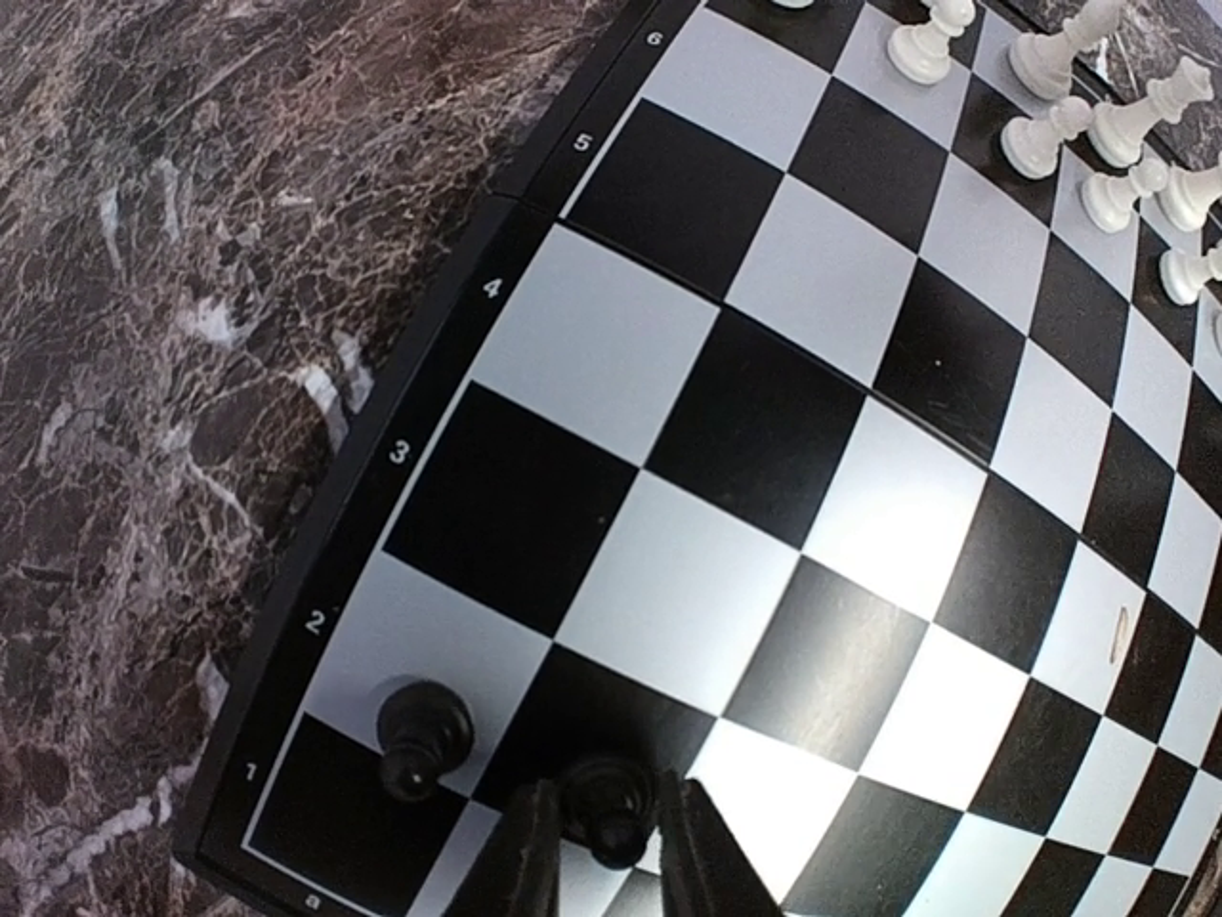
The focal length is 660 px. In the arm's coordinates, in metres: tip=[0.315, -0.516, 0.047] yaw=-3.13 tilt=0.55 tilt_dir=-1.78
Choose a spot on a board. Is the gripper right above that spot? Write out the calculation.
Board: at (774, 469)
Spot straight below the gripper: (610, 808)
Error right in the image ≈ 0.031 m
Error up in the image ≈ 0.054 m
Image right, in the arm's axes = (cos(yaw), sin(yaw)) = (cos(-3.13), sin(-3.13)) = (-1.000, -0.012)
Image up, in the arm's axes = (-sin(yaw), cos(yaw)) = (0.012, -1.000)
Move = error right × image right + error up × image up = 0.031 × (-1.000, -0.012) + 0.054 × (0.012, -1.000) = (-0.030, -0.054) m
New position = tip + move = (0.315, -0.516) + (-0.030, -0.054) = (0.285, -0.570) m
Distance to move = √((-0.030)² + (-0.054)²) = 0.062 m
Lined up (within 0.02 m)? 0.062 ≥ 0.02, so no
